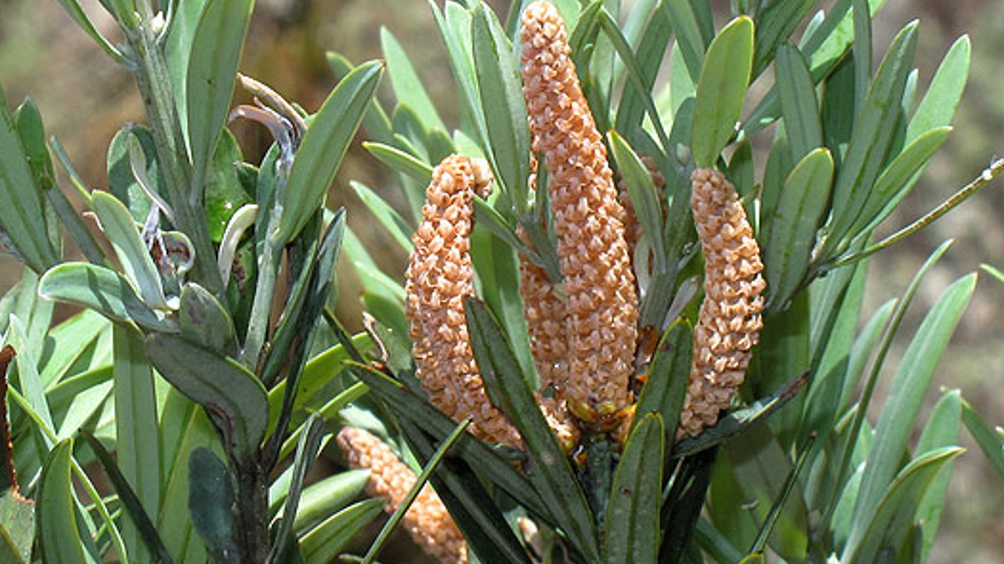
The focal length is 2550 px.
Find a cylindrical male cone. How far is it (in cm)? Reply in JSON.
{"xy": [582, 224], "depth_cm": 23.9}
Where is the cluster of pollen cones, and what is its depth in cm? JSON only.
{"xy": [568, 297], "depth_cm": 24.2}
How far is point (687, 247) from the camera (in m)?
0.249
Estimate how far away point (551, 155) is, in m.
0.238
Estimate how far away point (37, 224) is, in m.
0.243
